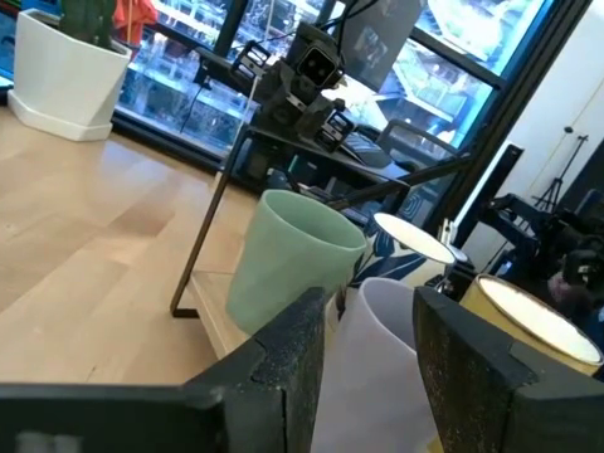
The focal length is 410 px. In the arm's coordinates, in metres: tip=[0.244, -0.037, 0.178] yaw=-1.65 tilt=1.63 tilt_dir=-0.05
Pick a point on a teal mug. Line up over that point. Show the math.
Teal mug: pixel (305, 243)
Going straight down, the gripper lands: below the picture
Offset right in the picture ~ -0.007 m
Offset up in the picture ~ 0.168 m
Picture right, in the arm's axes = (cos(yaw), sin(yaw)) = (cos(-1.65), sin(-1.65)) = (-0.079, -0.997)
Picture up, in the arm's axes = (-sin(yaw), cos(yaw)) = (0.997, -0.079)
Move = offset right * picture right + offset up * picture up = -0.007 * (-0.079, -0.997) + 0.168 * (0.997, -0.079) = (0.168, -0.006) m
Goal = tip + move = (0.244, -0.037) + (0.168, -0.006) = (0.412, -0.043) m
Distance to move = sqrt(0.168**2 + (-0.006)**2) = 0.168 m
Already lined up (within 0.02 m)? 0.168 >= 0.02, so no
